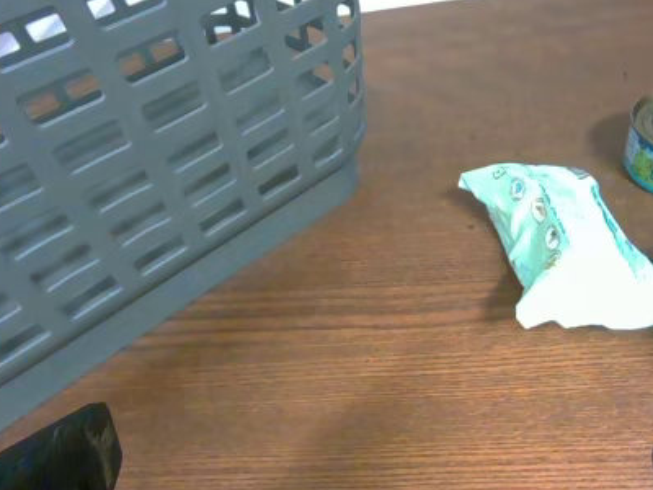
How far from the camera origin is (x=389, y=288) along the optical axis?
297 millimetres

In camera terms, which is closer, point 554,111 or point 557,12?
point 554,111

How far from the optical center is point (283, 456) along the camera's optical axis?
24.4cm

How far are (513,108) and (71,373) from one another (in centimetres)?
33.9

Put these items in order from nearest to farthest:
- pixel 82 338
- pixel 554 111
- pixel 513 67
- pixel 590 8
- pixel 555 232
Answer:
1. pixel 555 232
2. pixel 82 338
3. pixel 554 111
4. pixel 513 67
5. pixel 590 8

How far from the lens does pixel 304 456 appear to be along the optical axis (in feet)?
0.792

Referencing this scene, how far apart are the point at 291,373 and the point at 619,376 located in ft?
0.517

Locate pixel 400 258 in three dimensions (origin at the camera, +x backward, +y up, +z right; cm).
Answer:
(-31.0, -0.8, 4.5)

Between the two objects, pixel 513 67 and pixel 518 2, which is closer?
pixel 513 67

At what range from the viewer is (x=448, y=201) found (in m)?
0.335

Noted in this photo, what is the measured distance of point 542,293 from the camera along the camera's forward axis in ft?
0.754

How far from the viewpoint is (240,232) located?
12.23 inches

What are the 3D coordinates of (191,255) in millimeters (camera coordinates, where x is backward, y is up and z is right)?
(-297, -6, -72)

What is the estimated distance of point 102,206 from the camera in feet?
0.820

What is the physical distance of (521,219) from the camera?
0.273 meters

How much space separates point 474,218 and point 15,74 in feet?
0.781

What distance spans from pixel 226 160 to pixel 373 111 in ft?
0.623

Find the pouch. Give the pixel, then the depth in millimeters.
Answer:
[573, 247], 233 millimeters
